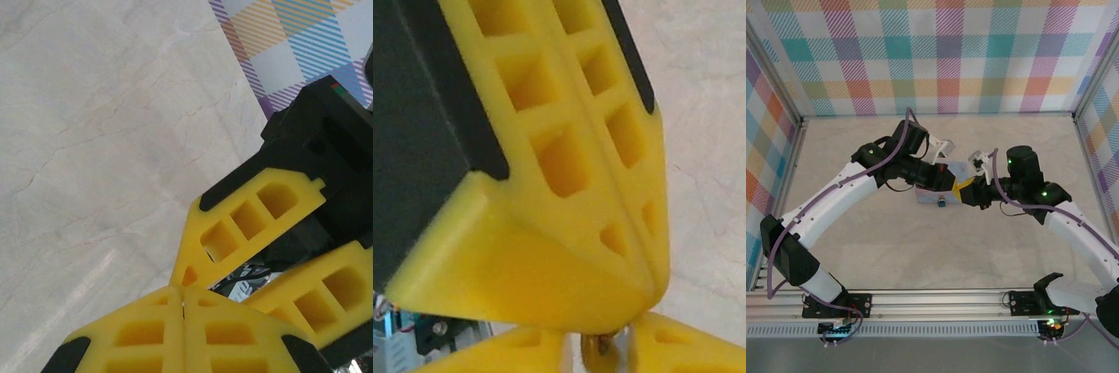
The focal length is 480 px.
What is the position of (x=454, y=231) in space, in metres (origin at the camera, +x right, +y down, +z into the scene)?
(-0.013, 0.006, 0.062)

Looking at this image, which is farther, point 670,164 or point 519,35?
point 670,164

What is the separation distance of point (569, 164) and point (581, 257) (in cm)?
1.5

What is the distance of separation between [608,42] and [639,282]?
4.3cm

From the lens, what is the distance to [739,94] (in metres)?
0.432

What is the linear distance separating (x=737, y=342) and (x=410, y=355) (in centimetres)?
33.5

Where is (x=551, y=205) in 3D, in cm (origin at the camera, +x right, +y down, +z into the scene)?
(-0.1, 0.3, 6.5)

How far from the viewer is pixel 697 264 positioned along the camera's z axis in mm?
374

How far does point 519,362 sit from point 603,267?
0.020 m

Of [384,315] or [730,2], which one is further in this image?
[384,315]

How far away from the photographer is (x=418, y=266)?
69 mm

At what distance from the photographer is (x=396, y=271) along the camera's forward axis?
2.88 inches

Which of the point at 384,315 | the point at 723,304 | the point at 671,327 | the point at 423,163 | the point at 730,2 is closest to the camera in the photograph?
the point at 423,163

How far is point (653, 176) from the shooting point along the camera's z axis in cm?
8.6

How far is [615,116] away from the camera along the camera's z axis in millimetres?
87

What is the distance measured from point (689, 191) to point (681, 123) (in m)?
0.079

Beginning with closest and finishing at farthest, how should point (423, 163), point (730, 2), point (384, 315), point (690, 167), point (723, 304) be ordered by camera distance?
point (423, 163) < point (723, 304) < point (690, 167) < point (730, 2) < point (384, 315)

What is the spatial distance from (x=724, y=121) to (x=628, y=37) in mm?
363

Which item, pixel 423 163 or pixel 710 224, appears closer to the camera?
pixel 423 163

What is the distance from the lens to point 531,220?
0.201ft

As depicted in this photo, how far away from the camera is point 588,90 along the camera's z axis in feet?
0.255

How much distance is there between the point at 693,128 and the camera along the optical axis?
443mm

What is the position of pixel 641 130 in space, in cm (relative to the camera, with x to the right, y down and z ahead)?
(1.5, -1.0, 8.7)
